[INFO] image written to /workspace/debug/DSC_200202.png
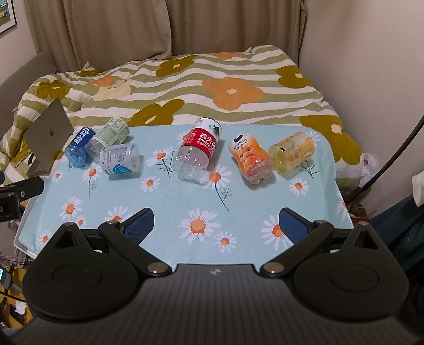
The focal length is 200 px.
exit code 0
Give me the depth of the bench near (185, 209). 334 millimetres
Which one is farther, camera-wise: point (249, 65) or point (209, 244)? point (249, 65)
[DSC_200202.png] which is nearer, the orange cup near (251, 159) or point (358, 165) the orange cup near (251, 159)
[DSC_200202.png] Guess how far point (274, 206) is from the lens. 330 millimetres
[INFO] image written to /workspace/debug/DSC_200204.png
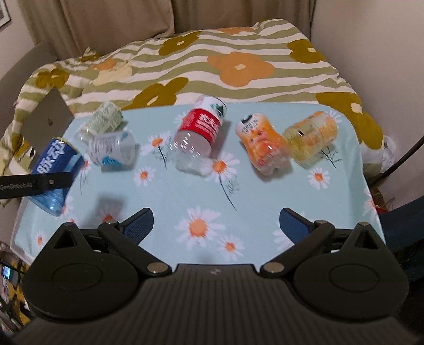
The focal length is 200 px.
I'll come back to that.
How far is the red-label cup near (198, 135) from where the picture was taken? 283 millimetres
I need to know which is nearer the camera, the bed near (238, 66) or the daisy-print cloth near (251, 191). the daisy-print cloth
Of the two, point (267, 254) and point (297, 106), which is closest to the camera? point (267, 254)
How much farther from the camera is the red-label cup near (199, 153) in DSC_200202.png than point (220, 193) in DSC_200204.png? 57 millimetres
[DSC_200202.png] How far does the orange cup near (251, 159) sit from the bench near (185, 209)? 143 millimetres
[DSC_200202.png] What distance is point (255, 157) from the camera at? 326 millimetres
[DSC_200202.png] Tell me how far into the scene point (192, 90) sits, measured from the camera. 852 millimetres
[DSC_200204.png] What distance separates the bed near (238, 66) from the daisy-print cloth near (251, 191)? 691 millimetres
